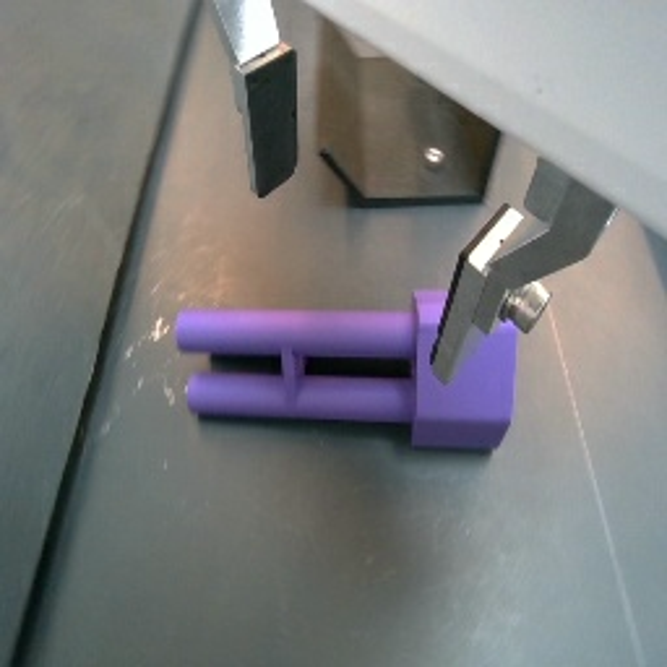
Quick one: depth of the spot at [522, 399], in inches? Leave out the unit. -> 8.1
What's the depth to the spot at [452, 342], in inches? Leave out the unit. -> 4.9
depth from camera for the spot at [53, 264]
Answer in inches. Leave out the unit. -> 8.5
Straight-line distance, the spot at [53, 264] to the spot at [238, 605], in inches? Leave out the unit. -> 6.4
